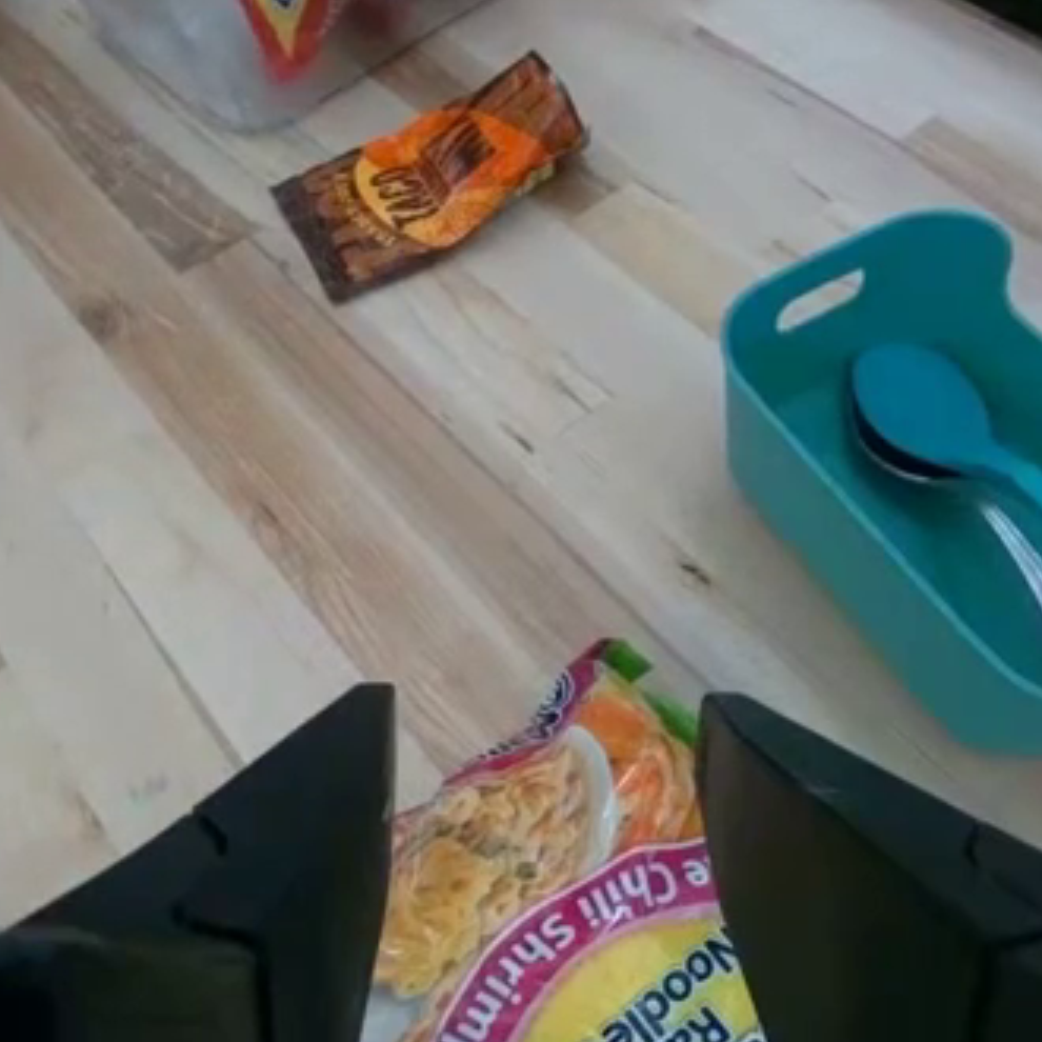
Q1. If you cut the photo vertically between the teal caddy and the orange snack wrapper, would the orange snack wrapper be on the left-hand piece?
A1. Yes

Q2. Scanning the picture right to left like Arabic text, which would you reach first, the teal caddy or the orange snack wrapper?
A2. The teal caddy

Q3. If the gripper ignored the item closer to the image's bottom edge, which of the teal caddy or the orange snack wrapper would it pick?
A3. The orange snack wrapper

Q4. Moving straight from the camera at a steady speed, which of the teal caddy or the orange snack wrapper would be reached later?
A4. The orange snack wrapper

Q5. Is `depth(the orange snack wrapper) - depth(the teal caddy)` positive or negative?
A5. Positive

